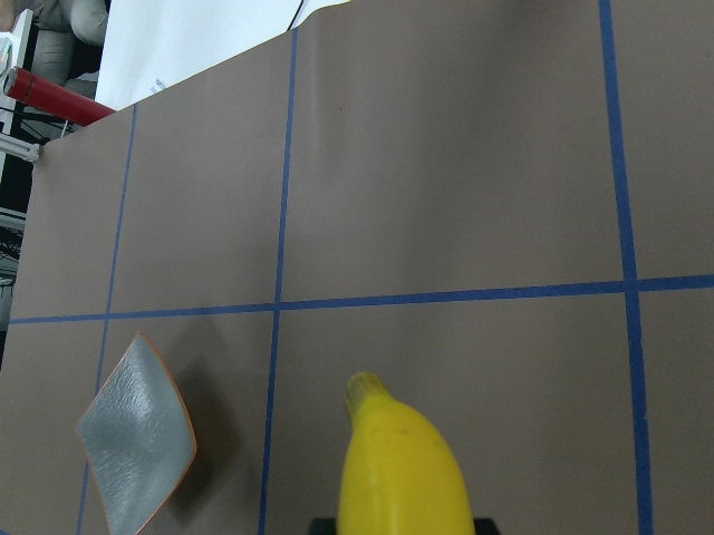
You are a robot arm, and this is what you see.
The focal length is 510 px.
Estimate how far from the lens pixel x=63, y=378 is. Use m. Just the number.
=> 0.937
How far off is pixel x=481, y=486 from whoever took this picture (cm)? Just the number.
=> 46.4
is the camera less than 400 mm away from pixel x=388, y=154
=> no
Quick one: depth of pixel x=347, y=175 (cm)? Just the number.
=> 62.6
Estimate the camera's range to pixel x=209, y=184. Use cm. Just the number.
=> 78.5
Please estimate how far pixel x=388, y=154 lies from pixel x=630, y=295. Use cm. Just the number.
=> 29.8
